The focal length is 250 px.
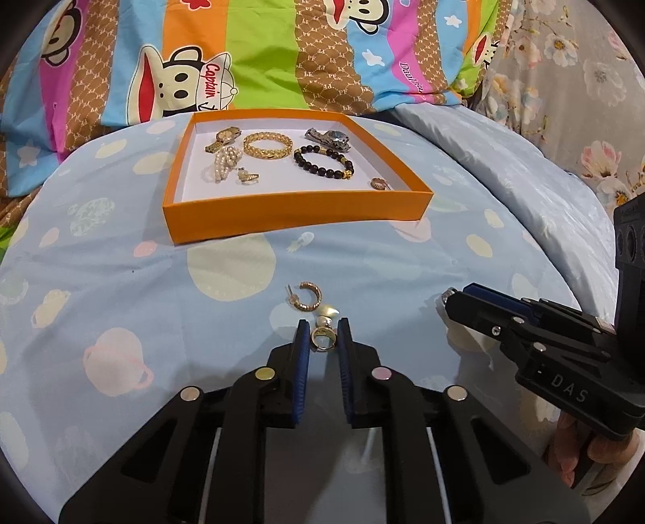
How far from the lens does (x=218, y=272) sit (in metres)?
0.140

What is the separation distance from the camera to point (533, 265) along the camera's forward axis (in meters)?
0.223

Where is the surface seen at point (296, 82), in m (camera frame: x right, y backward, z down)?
(-0.052, -0.410, -0.365)

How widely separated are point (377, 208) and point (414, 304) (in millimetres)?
78

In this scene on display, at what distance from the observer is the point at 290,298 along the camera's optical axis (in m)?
0.141

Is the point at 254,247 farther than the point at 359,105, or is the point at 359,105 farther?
the point at 359,105

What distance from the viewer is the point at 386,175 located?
0.826ft

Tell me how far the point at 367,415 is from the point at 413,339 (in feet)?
0.271

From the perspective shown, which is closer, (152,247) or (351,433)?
(351,433)

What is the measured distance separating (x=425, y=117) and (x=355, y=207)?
1.297 feet

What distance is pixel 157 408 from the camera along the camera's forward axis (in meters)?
0.085

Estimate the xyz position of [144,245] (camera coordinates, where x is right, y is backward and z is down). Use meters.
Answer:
(-0.125, -0.143, -0.012)

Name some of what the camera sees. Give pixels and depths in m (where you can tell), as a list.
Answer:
- pale blue sheet (121, 258): 0.131 m
- pearl (322, 337): 0.129 m
- orange box (298, 216): 0.165 m
- gold hoop earring (308, 297)

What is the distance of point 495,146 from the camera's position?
0.454 metres

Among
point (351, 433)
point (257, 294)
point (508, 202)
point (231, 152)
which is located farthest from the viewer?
point (508, 202)

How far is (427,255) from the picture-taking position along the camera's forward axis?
18.8cm

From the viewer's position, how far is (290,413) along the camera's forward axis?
0.065m

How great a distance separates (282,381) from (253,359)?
0.147 feet
